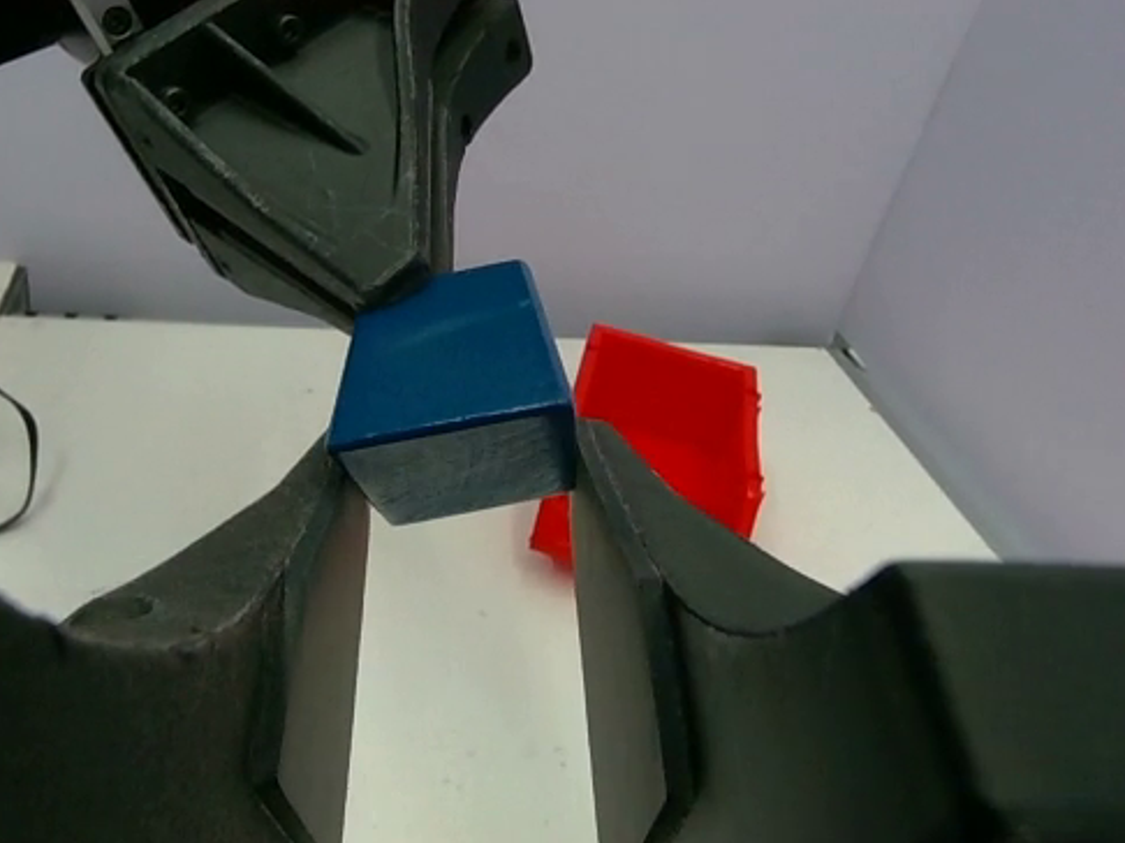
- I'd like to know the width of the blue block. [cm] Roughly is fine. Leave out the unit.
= 3
